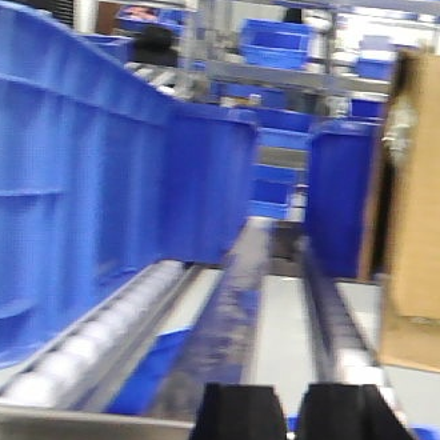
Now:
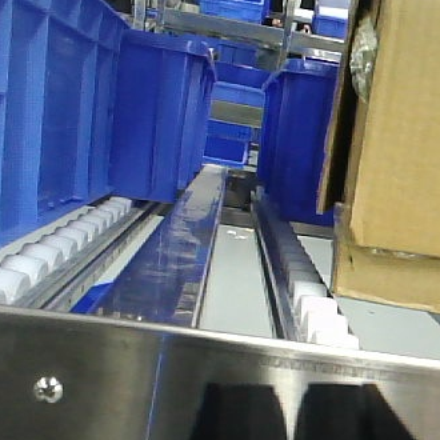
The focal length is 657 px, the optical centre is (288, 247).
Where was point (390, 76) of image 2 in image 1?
[427, 152]
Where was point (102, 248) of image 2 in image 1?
[152, 317]
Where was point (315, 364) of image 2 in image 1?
out of view
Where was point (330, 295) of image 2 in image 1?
[375, 364]
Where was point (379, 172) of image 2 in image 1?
[419, 243]
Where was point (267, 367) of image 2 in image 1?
out of view
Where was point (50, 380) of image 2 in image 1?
out of view
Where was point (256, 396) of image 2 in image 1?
on the gripper
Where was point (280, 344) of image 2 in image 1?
out of view
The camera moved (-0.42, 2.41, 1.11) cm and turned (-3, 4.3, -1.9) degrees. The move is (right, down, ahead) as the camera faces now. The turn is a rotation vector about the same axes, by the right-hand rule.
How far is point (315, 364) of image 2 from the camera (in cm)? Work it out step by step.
In image 1: out of view, so can't triangulate
Depth ≈ 23.9 cm
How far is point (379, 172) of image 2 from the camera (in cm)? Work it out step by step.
In image 1: (419, 243)
Lens distortion: small
Corrected for the turn = (419, 243) rotated by (3, -4.3, 1.9) degrees = (369, 212)
Disparity in y = 212 - 172 = 40 px
Pixels from centre = 212 - 247 = -35 px
Depth = (focal length × move down - pixels from centre × move ahead) / disparity = (657 × 2.41 - (-35) × 1.11) / 40 = (1583.37 - (-38.85)) / 40 = 1622.22 / 40 = 40.6 cm
